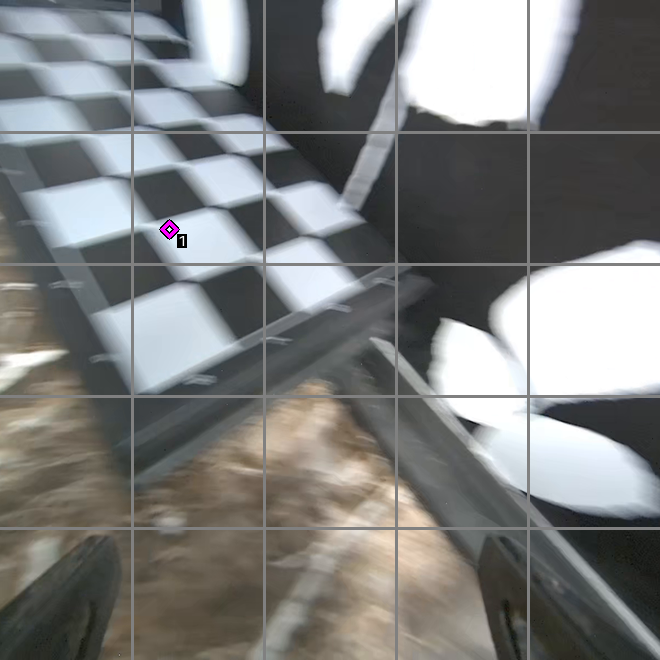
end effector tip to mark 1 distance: 15.4 cm
